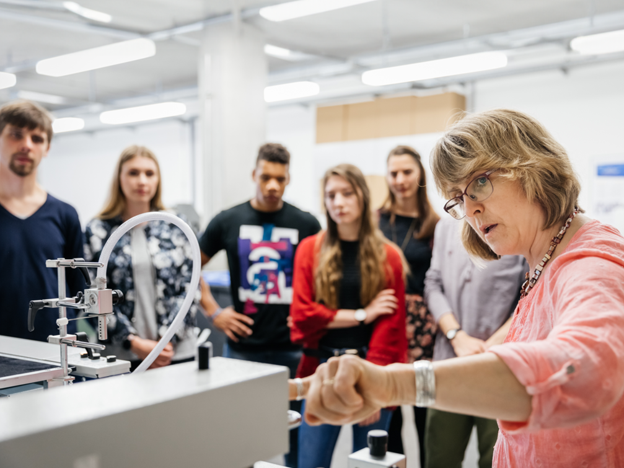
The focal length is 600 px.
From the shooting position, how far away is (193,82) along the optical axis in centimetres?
832

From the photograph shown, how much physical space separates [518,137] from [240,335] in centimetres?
175

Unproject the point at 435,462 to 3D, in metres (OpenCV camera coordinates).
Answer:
(0.46, 0.86, 2.24)

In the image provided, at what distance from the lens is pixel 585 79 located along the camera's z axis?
6.23 m

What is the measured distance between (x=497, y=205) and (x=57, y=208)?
166 cm

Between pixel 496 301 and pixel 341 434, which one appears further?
pixel 341 434

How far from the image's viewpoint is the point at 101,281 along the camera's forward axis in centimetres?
119

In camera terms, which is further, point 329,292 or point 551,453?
point 329,292

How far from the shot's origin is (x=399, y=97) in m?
7.09

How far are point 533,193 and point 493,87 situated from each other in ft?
20.8

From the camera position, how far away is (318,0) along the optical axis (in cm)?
437

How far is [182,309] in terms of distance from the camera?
1.23 meters

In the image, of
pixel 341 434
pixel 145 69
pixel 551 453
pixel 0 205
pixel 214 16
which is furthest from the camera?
pixel 145 69

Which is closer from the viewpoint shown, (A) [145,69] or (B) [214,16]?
(B) [214,16]

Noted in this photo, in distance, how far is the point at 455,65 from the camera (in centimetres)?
451

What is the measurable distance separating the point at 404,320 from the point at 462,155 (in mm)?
1376

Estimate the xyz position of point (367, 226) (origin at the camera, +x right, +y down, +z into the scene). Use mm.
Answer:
(220, -30, 2379)

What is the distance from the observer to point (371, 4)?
18.0 ft

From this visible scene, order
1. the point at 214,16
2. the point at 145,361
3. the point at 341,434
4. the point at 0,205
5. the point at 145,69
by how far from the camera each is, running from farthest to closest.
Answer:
1. the point at 145,69
2. the point at 214,16
3. the point at 341,434
4. the point at 0,205
5. the point at 145,361

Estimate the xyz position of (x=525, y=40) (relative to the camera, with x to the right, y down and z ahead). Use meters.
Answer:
(2.13, -1.93, 5.89)

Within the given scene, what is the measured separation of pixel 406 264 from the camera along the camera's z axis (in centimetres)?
245

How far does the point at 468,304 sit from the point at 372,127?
5.36 m

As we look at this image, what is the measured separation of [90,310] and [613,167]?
6036mm
